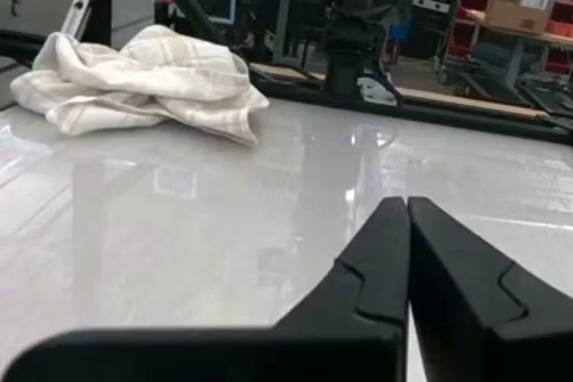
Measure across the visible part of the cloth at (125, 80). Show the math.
Physical size ≈ 24.0 cm
Edge pixels: (21, 75), (253, 87)
Size in pixels = sqrt((253 - 21)^2 + (87 - 75)^2) = 232 px
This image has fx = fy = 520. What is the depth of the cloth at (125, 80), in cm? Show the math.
Distance from the camera = focal length * physical size / size in pixels = 520 * 24.0 / 232 = 53.8 cm
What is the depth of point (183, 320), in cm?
31.0
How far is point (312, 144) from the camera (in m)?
0.60
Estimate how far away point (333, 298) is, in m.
0.06
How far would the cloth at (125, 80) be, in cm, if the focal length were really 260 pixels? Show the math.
Distance from the camera = focal length * physical size / size in pixels = 260 * 24.0 / 232 = 26.9 cm
